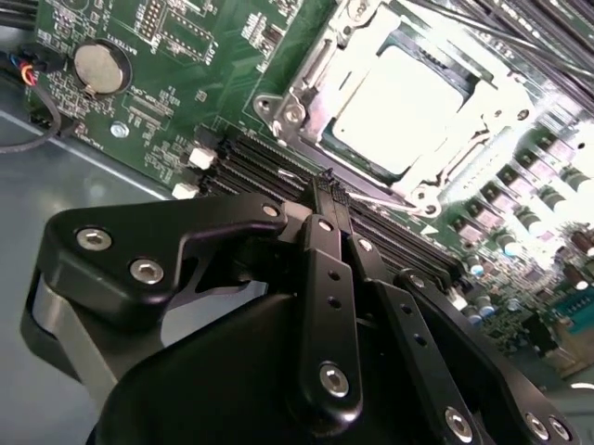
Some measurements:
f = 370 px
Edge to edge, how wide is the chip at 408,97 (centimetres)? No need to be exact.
approx. 4 centimetres

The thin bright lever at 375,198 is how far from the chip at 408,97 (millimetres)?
approx. 51 millimetres

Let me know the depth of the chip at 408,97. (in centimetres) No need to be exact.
approx. 15 centimetres

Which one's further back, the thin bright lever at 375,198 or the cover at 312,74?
the thin bright lever

